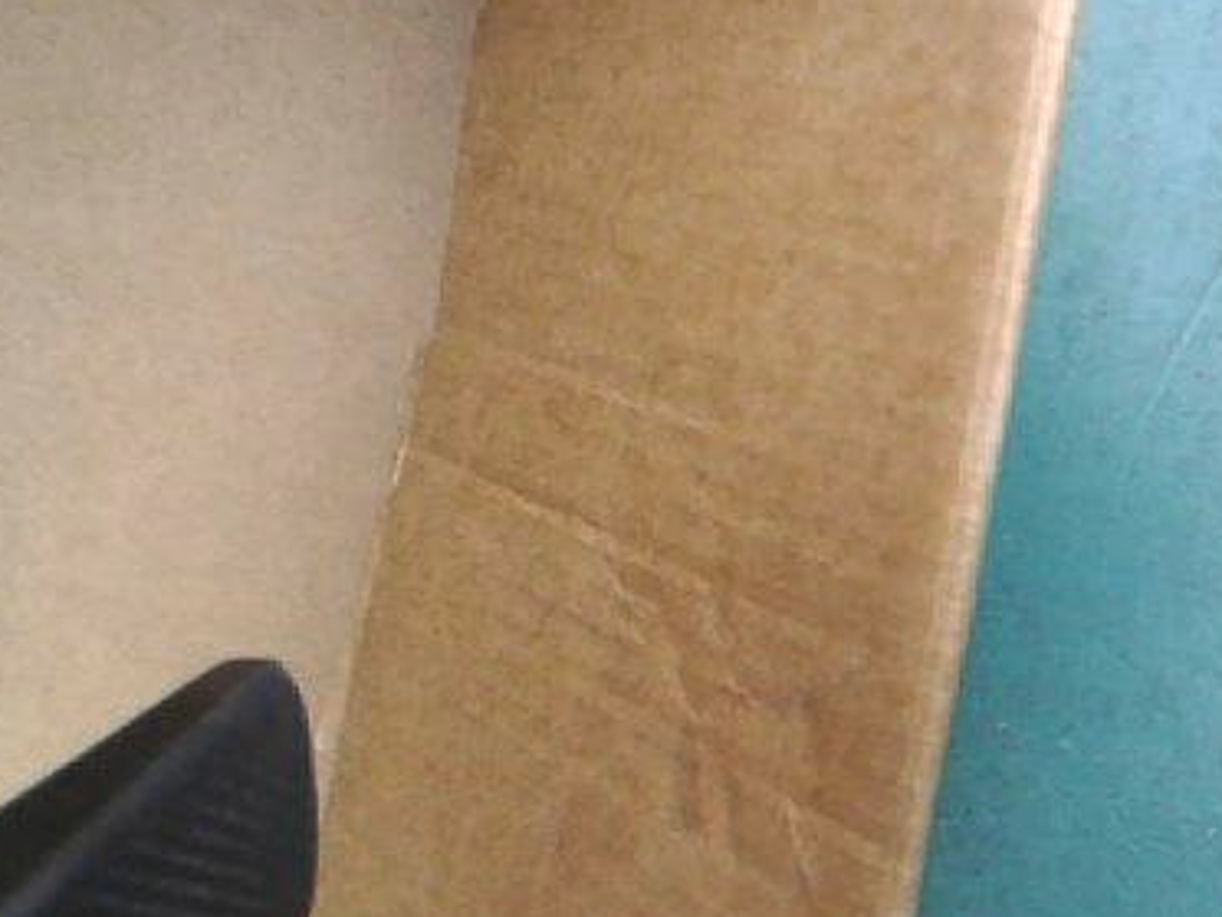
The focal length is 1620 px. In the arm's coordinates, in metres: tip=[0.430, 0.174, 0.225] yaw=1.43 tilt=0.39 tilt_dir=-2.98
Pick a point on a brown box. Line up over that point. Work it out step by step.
Brown box: pixel (90, 304)
Spot straight below the gripper: (951, 566)
Error right in the image: about -0.142 m
Error up in the image: about 0.040 m
Image right, in the arm's axes = (cos(yaw), sin(yaw)) = (cos(1.43), sin(1.43)) = (0.140, 0.990)
Image up, in the arm's axes = (-sin(yaw), cos(yaw)) = (-0.990, 0.140)
Move = error right * image right + error up * image up = -0.142 * (0.140, 0.990) + 0.040 * (-0.990, 0.140) = (-0.059, -0.135) m
New position = tip + move = (0.430, 0.174) + (-0.059, -0.135) = (0.371, 0.039) m
Distance to move = sqrt((-0.059)^2 + (-0.135)^2) = 0.147 m
Already lined up (within 0.02 m)? 0.147 >= 0.02, so no
